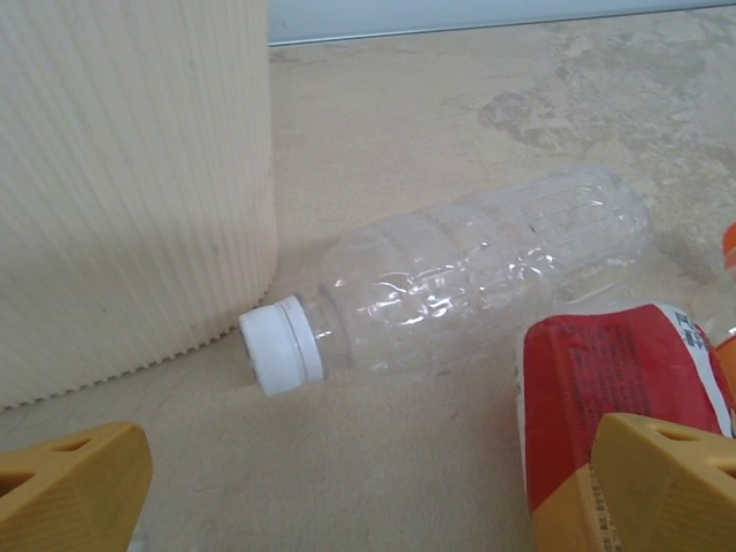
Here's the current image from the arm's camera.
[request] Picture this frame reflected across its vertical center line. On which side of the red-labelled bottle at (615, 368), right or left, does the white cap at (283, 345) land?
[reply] Right.
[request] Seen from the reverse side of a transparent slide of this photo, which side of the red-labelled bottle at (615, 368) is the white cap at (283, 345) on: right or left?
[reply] Right.
